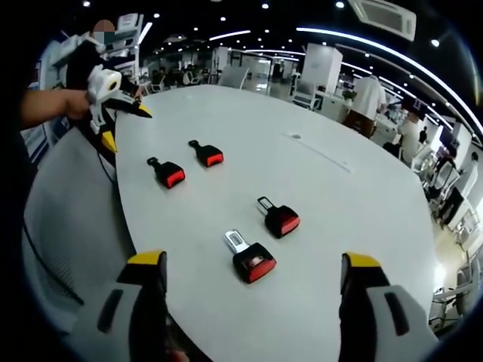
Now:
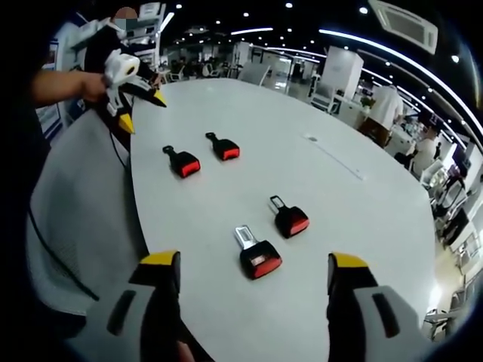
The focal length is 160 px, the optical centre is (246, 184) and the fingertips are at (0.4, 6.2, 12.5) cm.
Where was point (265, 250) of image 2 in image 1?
[257, 253]
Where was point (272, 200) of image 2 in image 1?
[259, 201]
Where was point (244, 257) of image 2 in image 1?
[237, 261]
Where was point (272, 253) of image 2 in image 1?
[264, 254]
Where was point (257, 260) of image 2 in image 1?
[250, 263]
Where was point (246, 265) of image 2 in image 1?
[240, 269]
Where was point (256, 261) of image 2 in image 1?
[251, 264]
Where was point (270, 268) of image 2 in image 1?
[265, 270]
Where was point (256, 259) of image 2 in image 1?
[251, 261]
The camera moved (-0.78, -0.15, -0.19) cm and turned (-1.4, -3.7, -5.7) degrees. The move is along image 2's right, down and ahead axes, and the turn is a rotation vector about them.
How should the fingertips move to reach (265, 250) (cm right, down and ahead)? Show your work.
Same point in image 1: (257, 253)
Lens distortion: small
Corrected for the turn = (257, 253) rotated by (1.4, 3.7, 5.7) degrees = (261, 250)
Parallax in x = 261 - 265 = -4 px, too small to triangulate
Estimated depth ≈ 20.7 cm
Right of the camera ≈ 2.6 cm
Down from the camera ≈ 9.2 cm
Offset = (right, down, depth) - fingertips = (2.6, 9.2, 20.7) - (0.4, 6.2, 12.5) = (2.2, 3.0, 8.2) cm
Would closing now pinch that exact spot? no
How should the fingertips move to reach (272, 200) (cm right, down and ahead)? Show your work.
Same point in image 1: (259, 201)
Lens distortion: small
Corrected for the turn = (259, 201) rotated by (1.4, 3.7, 5.7) degrees = (268, 199)
Parallax in x = 268 - 272 = -4 px, too small to triangulate
Estimated depth ≈ 29.7 cm
Right of the camera = (x - centre x) * depth / focal length = (272 - 246) * 29.7 / 160 = 4.8 cm
Down from the camera = (y - centre y) * depth / focal length = (200 - 184) * 29.7 / 160 = 3.0 cm
Offset = (right, down, depth) - fingertips = (4.8, 3.0, 29.7) - (0.4, 6.2, 12.5) = (4.4, -3.2, 17.2) cm
Would closing now pinch that exact spot? no
